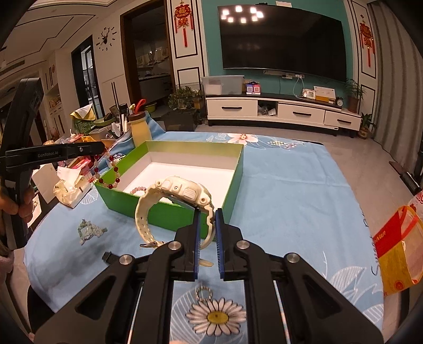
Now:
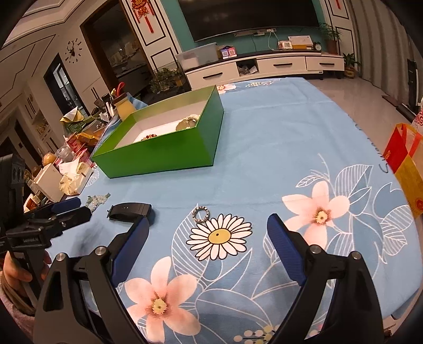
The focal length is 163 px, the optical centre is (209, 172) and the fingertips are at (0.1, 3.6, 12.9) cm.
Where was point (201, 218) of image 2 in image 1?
[203, 297]
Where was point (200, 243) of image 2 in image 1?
[198, 318]
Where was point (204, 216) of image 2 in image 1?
[206, 296]
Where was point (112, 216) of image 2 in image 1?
[108, 261]
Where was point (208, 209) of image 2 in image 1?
[211, 291]
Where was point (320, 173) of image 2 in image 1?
[319, 273]
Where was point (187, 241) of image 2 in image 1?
[186, 314]
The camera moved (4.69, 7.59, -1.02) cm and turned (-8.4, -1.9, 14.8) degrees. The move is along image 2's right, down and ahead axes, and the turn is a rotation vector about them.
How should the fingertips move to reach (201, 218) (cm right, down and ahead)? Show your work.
Same point in image 1: (203, 297)
Lens distortion: too large to triangulate
Depth by eye ~ 20.1 cm
Right of the camera ~ -0.9 cm
Down from the camera ~ 5.9 cm
From the fingertips = (right, down, depth) - fingertips = (-0.9, 5.9, 20.1) - (0.1, 3.6, 12.9) = (-1.0, 2.3, 7.2) cm
Between the fingers? no
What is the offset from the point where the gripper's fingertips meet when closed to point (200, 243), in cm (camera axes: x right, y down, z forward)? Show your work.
Same point in image 1: (198, 318)
Lens distortion: too large to triangulate
Depth by eye ~ 17.7 cm
Right of the camera ~ -1.0 cm
Down from the camera ~ 8.3 cm
From the fingertips = (right, down, depth) - fingertips = (-1.0, 8.3, 17.7) - (0.1, 3.6, 12.9) = (-1.1, 4.7, 4.8) cm
Between the fingers? no
